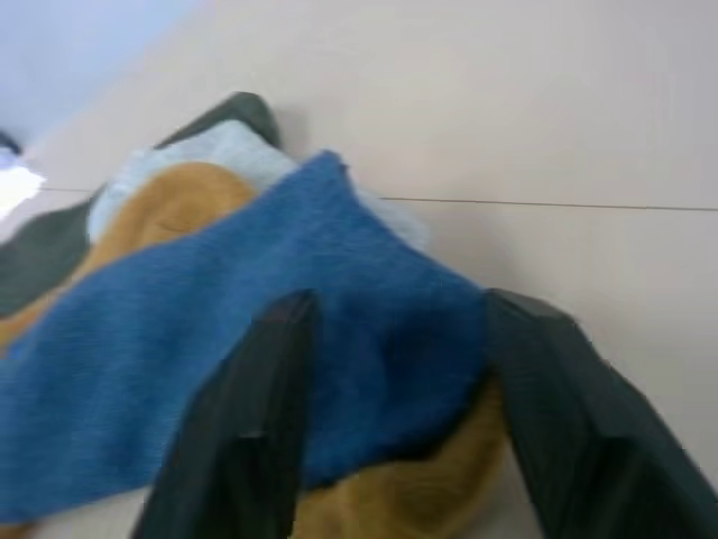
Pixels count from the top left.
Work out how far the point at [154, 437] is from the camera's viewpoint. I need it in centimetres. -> ~11.8 cm
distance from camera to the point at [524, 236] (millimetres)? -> ~122 mm
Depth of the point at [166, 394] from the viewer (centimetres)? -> ~12.1 cm
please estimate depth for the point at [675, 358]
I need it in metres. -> ~0.087 m
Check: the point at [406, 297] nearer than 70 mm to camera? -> No
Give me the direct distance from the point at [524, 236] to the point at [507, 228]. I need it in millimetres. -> ~6 mm
